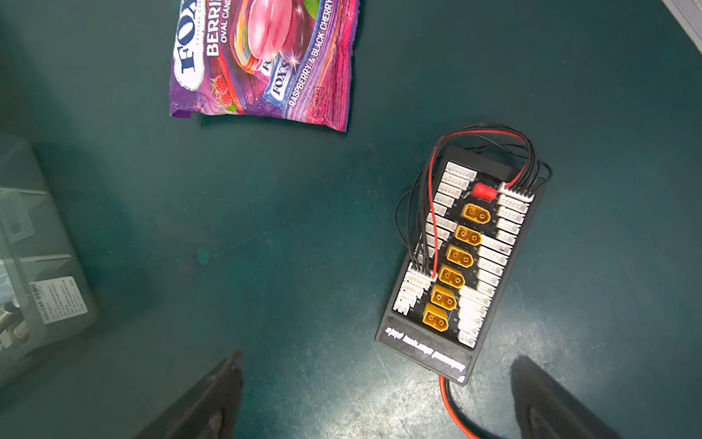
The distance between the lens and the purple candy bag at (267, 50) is 0.207 meters.
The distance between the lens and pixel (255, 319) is 0.241 meters.
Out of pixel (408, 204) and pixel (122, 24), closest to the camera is pixel (408, 204).
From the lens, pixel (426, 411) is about 0.202 meters away.
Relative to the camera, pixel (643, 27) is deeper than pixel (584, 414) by 0.100 meters.
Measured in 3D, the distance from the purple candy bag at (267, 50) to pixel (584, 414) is 0.245 meters.
